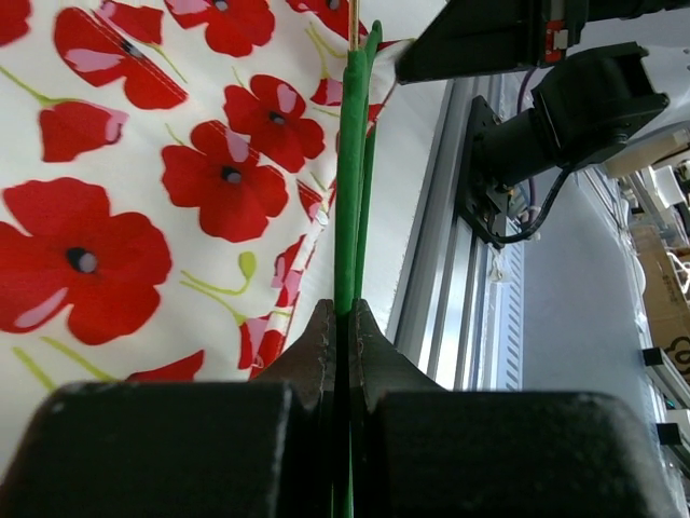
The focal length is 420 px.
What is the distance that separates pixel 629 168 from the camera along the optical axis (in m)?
1.073

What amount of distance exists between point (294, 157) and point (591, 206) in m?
0.744

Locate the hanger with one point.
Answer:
(349, 173)

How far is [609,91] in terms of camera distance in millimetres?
316

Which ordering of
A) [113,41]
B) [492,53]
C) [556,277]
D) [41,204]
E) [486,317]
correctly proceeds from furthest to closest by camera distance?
[556,277] → [486,317] → [492,53] → [113,41] → [41,204]

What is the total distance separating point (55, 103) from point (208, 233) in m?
0.071

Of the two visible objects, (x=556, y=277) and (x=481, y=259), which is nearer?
(x=481, y=259)

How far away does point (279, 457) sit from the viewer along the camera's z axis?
32 millimetres

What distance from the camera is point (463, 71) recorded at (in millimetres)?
241

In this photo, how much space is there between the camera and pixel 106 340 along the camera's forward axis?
0.456ft

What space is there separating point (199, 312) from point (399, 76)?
0.613ft

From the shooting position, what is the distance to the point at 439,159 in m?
0.375

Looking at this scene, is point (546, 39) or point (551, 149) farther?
point (551, 149)

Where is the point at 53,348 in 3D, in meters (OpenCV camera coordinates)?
(-0.089, 0.027, 0.129)

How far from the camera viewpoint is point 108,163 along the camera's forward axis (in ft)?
0.520

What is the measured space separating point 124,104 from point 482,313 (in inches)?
10.88

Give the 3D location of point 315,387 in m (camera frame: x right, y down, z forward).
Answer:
(-0.004, 0.023, 0.075)

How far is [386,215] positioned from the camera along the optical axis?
0.937ft
